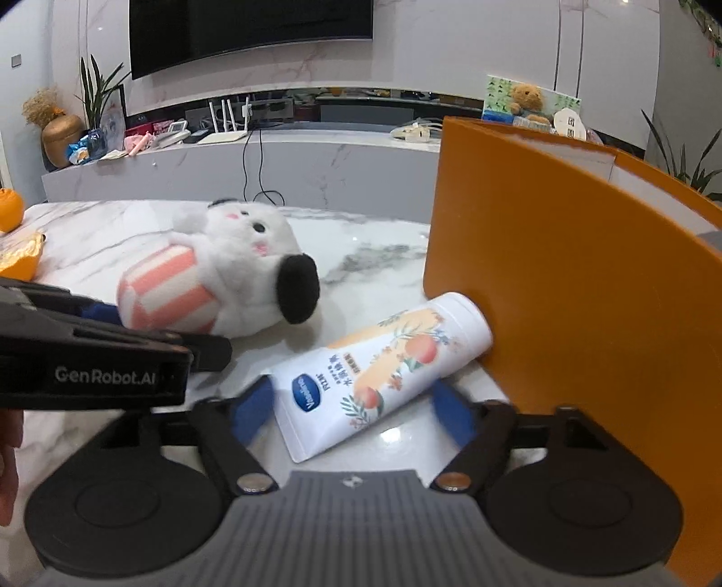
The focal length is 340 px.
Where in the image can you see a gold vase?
(61, 137)

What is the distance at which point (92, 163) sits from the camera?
126.8cm

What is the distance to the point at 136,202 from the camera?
15.08 inches

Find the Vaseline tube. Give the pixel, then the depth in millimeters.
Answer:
(379, 370), 147 millimeters

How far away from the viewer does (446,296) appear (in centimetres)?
17.4

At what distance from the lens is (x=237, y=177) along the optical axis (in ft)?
3.949

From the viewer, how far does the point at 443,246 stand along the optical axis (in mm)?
192

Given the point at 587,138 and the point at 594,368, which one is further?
the point at 587,138

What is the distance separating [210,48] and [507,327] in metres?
1.544

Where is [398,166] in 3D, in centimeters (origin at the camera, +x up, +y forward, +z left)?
(46.1, 105.9, -14.3)

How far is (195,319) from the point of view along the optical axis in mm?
145

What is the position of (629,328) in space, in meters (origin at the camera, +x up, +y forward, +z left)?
(-0.008, 0.087, -0.093)

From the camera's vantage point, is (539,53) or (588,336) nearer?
(588,336)

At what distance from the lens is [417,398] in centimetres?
15.8

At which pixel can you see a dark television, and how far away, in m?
(248,27), 0.942 m

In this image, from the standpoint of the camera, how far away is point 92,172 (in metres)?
1.301

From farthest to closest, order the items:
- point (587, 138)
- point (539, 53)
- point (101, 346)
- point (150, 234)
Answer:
point (587, 138) → point (539, 53) → point (150, 234) → point (101, 346)

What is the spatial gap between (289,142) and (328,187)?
220 millimetres

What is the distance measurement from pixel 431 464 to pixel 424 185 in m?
1.077

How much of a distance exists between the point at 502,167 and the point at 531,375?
9.5cm
